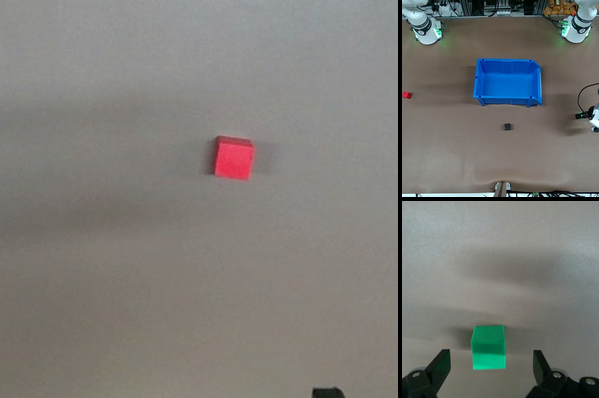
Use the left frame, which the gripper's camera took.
Does the red cube seen at (233,157) surpass 17 millimetres in width?
A. Yes
B. No
Answer: A
Tell me the distance from the viewpoint to the red cube seen at (233,157).
A. 1010 millimetres
B. 571 millimetres
C. 182 millimetres
D. 322 millimetres
Answer: B
